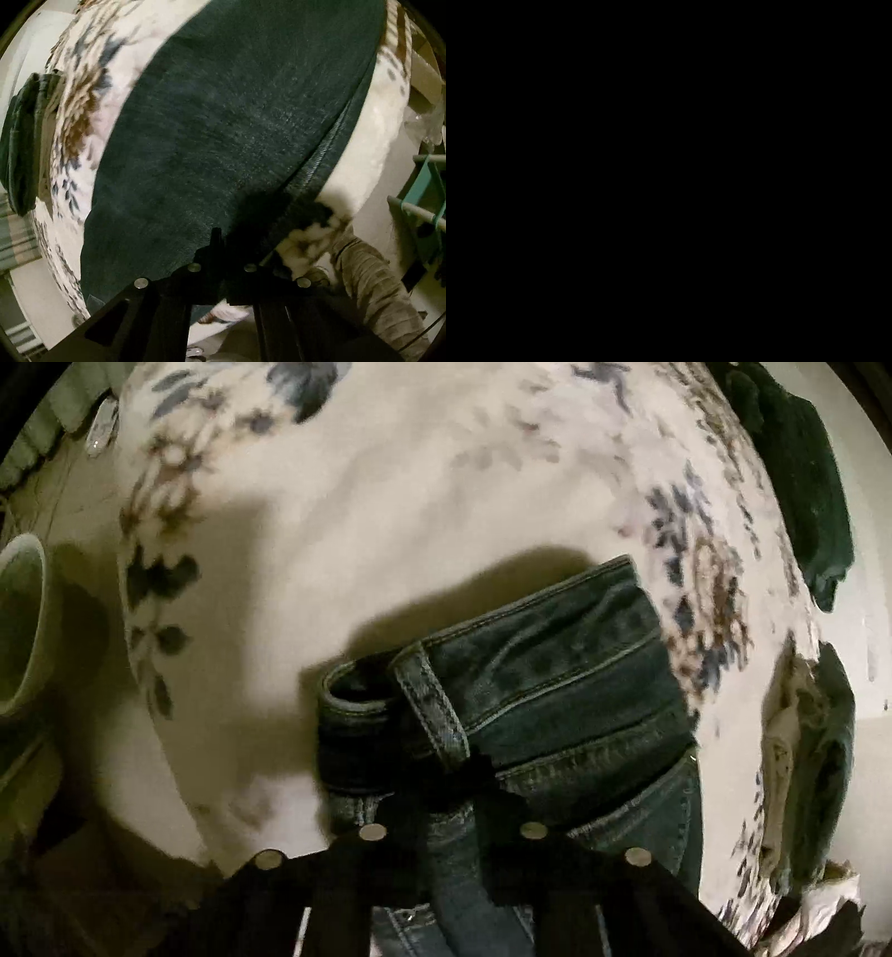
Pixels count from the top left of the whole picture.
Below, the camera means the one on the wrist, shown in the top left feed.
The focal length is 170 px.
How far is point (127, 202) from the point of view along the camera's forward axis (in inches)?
6.20

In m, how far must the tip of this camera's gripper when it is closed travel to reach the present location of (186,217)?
0.038

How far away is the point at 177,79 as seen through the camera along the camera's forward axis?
0.398ft

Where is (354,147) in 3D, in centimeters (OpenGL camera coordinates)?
(10.5, 3.3, -10.4)

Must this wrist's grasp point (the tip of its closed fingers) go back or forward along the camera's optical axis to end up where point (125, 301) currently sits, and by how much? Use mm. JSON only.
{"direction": "back", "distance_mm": 73}

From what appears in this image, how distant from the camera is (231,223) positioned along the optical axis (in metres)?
0.137

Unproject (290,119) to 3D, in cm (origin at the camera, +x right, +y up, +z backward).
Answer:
(5.0, 5.1, -11.2)

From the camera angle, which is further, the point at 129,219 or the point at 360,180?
the point at 129,219

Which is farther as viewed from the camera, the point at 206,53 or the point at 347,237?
the point at 347,237

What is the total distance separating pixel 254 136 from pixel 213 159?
0.118 ft

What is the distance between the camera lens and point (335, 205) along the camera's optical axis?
117mm

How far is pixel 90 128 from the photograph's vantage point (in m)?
0.160

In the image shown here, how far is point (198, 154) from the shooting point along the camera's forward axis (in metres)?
0.132

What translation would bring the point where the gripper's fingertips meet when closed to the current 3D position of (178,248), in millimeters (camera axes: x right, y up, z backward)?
(-43, -20, -23)

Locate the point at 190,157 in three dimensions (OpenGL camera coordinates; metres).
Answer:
(-0.026, 0.025, -0.134)

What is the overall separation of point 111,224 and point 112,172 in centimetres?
6.3

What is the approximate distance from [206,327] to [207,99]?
274 millimetres

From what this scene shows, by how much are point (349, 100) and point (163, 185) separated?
175mm

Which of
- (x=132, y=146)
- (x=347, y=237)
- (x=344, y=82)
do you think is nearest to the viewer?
(x=344, y=82)

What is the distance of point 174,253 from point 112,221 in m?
0.087

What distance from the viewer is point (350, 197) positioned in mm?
113

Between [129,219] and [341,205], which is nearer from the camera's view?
[341,205]

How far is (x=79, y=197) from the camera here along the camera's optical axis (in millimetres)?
198

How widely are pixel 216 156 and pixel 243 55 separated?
89 mm

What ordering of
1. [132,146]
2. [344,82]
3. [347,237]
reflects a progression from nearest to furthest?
[344,82] → [132,146] → [347,237]

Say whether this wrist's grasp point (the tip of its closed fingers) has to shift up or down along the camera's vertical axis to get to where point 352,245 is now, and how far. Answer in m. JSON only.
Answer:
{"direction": "down", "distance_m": 0.123}

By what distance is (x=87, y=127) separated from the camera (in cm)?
16.1
